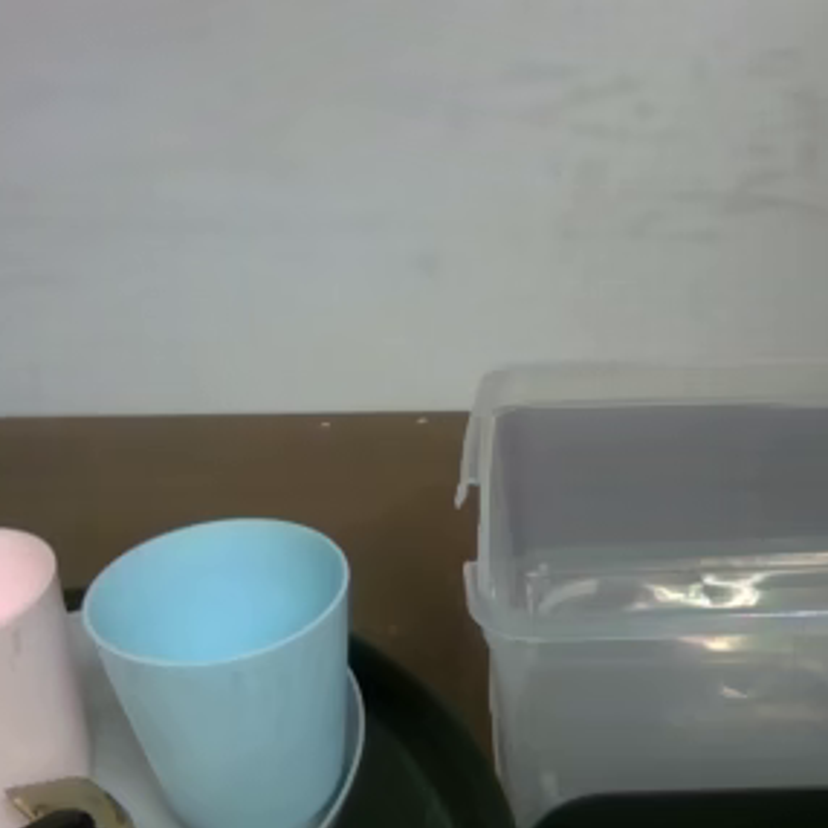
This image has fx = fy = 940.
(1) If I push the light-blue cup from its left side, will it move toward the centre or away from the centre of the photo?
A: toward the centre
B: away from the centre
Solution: A
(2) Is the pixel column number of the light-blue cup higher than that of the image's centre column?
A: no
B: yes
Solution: A
